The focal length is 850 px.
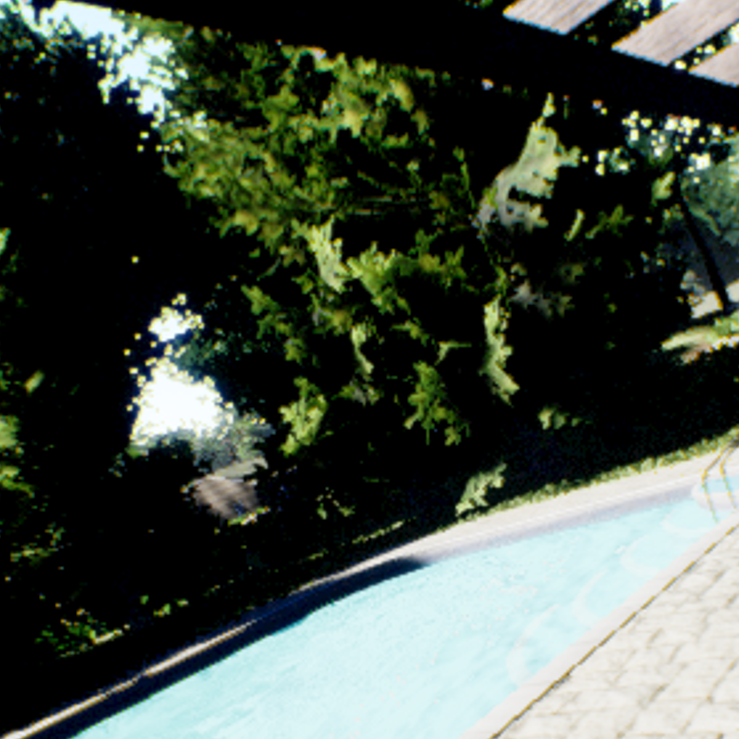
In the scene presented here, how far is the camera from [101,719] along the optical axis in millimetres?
13517

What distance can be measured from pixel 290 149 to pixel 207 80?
4.58m

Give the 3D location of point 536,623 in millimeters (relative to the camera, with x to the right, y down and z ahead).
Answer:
(3194, 4867, 15408)

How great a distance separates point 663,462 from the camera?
60.5ft

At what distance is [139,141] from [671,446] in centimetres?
2994

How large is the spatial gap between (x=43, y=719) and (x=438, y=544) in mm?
8559

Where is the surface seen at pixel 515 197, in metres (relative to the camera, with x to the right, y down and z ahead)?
(3.78, -4.13, 22.96)

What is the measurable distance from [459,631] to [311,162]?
12.9 meters

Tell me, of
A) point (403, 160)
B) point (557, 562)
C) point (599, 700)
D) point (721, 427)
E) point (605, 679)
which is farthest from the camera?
point (403, 160)

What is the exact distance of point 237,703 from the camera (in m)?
15.3

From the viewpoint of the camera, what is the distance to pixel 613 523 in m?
15.4

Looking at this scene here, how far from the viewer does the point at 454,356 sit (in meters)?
22.4

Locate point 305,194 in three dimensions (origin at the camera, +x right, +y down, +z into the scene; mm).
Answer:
(-1629, -4344, 24141)

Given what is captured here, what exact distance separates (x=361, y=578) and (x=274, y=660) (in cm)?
288

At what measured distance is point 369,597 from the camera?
59.6ft

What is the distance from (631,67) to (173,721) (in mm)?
14073

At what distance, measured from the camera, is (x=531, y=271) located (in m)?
23.6

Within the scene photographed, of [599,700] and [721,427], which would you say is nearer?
[599,700]

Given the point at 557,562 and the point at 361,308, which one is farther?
the point at 361,308

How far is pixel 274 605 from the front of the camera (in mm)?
18255

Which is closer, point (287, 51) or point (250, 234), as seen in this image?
point (287, 51)

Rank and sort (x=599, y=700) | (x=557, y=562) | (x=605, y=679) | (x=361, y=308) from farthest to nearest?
1. (x=361, y=308)
2. (x=557, y=562)
3. (x=605, y=679)
4. (x=599, y=700)

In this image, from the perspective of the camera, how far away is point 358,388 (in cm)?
2289
